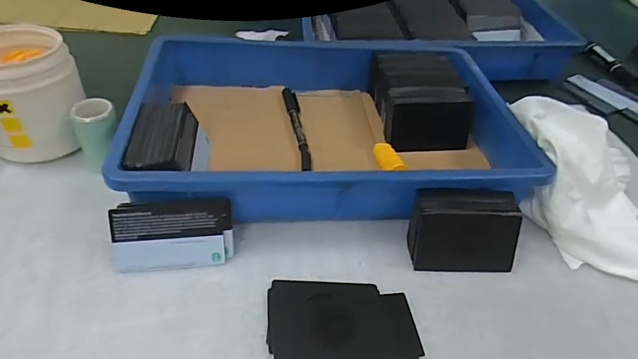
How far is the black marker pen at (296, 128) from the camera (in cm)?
48.2
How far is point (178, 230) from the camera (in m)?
0.35
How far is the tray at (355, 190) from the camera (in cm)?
46.3
